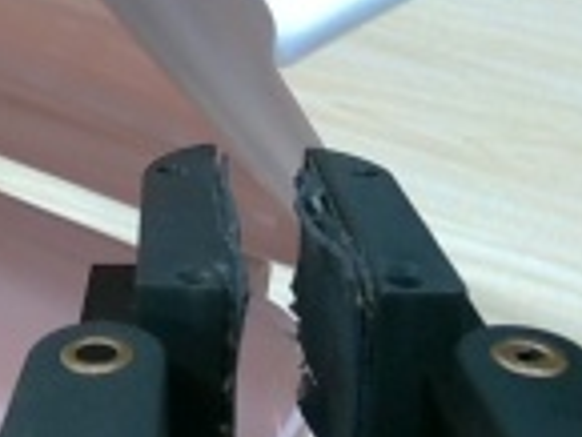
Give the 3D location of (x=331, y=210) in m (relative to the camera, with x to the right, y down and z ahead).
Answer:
(0.004, -0.001, 0.094)

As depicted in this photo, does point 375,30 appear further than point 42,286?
Yes

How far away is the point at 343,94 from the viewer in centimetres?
47.6

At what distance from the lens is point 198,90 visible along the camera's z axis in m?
0.099

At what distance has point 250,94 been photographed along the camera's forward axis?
0.365 ft

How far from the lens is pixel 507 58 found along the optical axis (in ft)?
1.622

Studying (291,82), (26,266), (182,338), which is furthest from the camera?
(291,82)

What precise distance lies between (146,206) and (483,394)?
0.132 feet

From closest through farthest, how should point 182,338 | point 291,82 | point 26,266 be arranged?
1. point 182,338
2. point 26,266
3. point 291,82

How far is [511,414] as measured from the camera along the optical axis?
0.065 meters

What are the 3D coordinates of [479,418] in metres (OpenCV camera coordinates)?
(0.014, 0.015, 0.067)

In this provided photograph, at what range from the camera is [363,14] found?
16.1 cm

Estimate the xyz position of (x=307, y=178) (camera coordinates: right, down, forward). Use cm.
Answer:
(0.2, -0.5, 10.3)

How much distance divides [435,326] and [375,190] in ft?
0.073

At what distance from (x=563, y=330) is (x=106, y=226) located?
204mm

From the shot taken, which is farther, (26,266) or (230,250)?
(26,266)

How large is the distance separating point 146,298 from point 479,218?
0.341m

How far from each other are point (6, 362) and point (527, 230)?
0.750 feet

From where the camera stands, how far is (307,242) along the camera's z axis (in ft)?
0.301

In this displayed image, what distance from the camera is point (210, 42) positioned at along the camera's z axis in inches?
3.81

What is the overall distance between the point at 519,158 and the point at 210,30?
0.357 metres

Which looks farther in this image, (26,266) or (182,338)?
(26,266)

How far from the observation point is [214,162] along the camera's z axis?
10.6 centimetres
